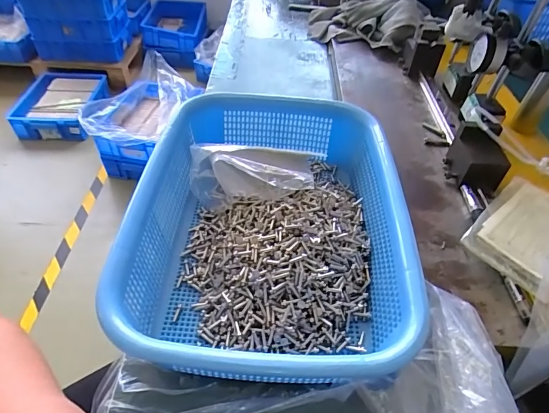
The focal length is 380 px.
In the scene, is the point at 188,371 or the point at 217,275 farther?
the point at 217,275

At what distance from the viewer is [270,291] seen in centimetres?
29.0

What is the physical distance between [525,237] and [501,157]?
0.283ft

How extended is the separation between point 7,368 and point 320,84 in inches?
19.99

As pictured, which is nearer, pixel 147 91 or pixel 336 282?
pixel 336 282

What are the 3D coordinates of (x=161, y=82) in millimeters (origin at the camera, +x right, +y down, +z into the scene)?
(-479, -524, 1628)

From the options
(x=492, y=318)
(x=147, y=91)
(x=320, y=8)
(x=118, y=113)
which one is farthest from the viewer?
(x=147, y=91)

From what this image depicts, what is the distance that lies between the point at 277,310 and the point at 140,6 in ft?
8.811

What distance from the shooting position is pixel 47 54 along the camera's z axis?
2.188m

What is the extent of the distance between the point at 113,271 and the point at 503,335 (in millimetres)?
284

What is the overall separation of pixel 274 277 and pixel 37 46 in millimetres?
2445

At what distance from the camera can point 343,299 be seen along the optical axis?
0.303 metres

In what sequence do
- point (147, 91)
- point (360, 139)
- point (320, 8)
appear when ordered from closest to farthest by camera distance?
point (360, 139) < point (320, 8) < point (147, 91)

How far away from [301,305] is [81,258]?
1228 millimetres

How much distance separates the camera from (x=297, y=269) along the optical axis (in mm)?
298

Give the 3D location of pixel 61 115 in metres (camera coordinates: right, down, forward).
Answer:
(-0.943, -0.401, 1.705)

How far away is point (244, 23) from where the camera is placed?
74.3 centimetres

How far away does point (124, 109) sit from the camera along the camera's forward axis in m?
1.495

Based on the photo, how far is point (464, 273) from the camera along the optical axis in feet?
1.071

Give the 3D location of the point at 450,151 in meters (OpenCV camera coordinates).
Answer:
(0.195, -0.061, 0.425)

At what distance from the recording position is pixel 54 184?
5.366ft

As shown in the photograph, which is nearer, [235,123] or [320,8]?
[235,123]

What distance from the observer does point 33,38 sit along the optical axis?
2.143m
